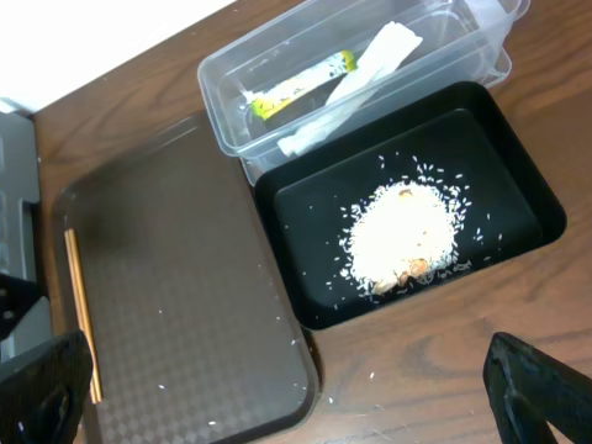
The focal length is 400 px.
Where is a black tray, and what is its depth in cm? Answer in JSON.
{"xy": [449, 130], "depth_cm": 44.5}
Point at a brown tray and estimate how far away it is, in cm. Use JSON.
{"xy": [207, 378], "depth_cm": 46.2}
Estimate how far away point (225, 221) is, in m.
0.504
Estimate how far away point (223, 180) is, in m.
0.519
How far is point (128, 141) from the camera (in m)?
0.590
